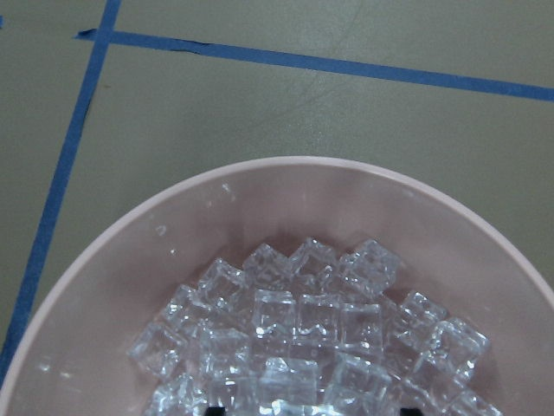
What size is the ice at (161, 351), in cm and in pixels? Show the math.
Real size ~ 2.3 cm
Opposite edges: (138, 336), (178, 362)
Size in the image = sqrt((178 - 138)**2 + (362 - 336)**2) = 48 px
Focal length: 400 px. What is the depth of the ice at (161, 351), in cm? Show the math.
Distance = focal length * real size / size in the image = 400 * 2.3 / 48 = 19.2 cm
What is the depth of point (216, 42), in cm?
27.3
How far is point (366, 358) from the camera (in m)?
0.185
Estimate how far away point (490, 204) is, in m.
0.250
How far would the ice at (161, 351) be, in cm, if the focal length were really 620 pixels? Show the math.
Distance = focal length * real size / size in the image = 620 * 2.3 / 48 = 29.7 cm
